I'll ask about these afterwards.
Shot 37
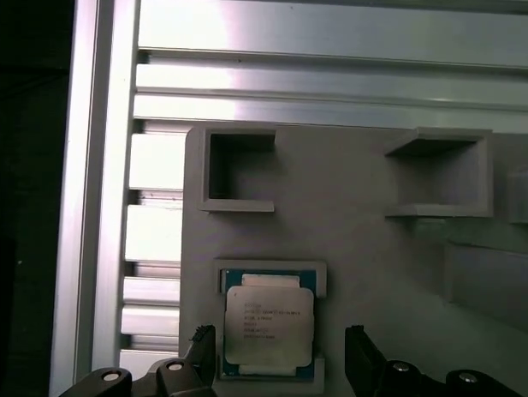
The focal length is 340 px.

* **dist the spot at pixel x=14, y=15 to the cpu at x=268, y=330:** 1.325 m
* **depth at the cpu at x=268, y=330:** 0.163 m
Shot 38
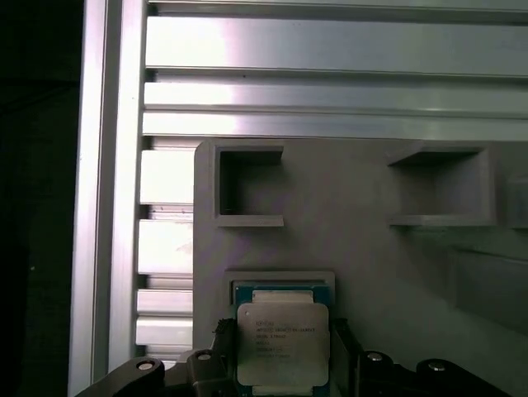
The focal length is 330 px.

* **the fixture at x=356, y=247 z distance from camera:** 0.180 m
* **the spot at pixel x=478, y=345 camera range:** 0.179 m
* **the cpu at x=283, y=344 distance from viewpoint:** 0.149 m
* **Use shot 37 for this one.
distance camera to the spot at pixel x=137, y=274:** 0.188 m
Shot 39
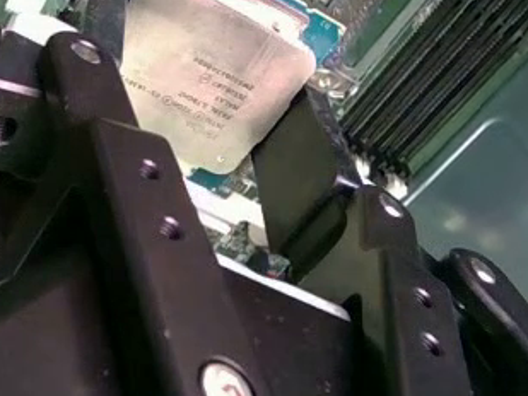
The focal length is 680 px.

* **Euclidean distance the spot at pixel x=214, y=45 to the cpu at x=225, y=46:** 0.002 m
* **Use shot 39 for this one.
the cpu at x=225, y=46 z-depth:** 0.144 m
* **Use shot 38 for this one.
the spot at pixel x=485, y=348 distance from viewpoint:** 0.179 m
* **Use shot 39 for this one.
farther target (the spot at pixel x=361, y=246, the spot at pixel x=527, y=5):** The spot at pixel x=527, y=5
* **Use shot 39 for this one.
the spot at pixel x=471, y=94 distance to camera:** 0.291 m
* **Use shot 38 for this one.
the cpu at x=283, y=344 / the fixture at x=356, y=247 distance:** 0.066 m
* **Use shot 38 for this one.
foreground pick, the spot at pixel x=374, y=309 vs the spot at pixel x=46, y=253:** The spot at pixel x=374, y=309
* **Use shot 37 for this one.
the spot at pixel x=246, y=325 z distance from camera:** 0.163 m
